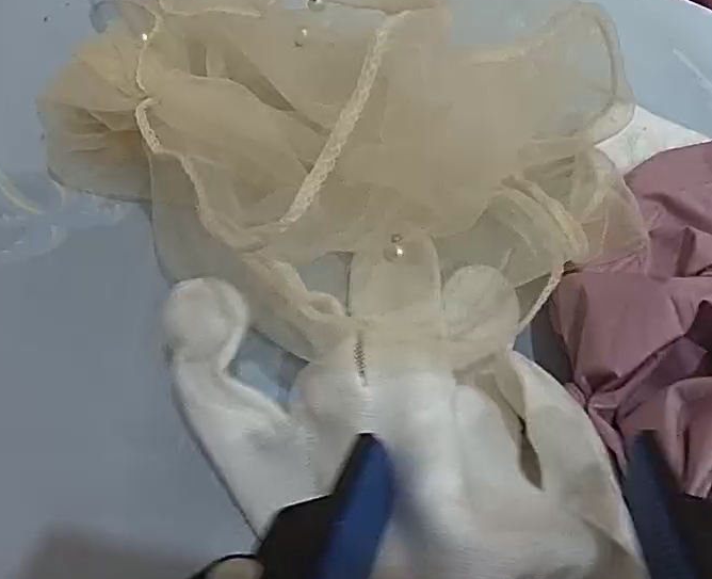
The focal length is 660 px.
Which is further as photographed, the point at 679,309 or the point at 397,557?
the point at 679,309

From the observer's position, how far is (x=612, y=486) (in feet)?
0.39

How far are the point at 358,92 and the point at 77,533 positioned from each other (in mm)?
113

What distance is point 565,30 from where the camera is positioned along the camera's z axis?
0.568ft

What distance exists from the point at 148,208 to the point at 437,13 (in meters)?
0.10

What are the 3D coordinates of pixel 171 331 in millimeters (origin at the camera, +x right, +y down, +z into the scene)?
(-44, 10, 152)

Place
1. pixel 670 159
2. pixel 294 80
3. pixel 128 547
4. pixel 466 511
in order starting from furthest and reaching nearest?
1. pixel 670 159
2. pixel 294 80
3. pixel 128 547
4. pixel 466 511

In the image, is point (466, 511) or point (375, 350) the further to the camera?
point (375, 350)

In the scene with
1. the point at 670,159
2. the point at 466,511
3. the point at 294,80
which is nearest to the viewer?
the point at 466,511

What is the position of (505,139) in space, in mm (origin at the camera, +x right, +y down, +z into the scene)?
(36, -37, 153)

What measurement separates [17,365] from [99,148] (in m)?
0.07

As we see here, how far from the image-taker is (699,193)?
170 millimetres

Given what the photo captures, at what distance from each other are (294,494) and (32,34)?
0.644 ft

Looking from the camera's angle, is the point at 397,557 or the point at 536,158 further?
the point at 536,158

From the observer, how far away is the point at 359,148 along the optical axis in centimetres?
13.0

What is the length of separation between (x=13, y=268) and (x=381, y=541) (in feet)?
0.41

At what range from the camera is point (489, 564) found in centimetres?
10.5

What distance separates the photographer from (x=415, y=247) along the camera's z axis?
0.14 metres

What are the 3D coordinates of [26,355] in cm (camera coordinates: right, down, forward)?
(-8.6, 1.6, 15.2)

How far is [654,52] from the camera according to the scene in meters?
0.27

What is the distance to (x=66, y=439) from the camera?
0.14 metres

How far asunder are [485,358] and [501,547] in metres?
0.04

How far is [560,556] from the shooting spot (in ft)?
0.36
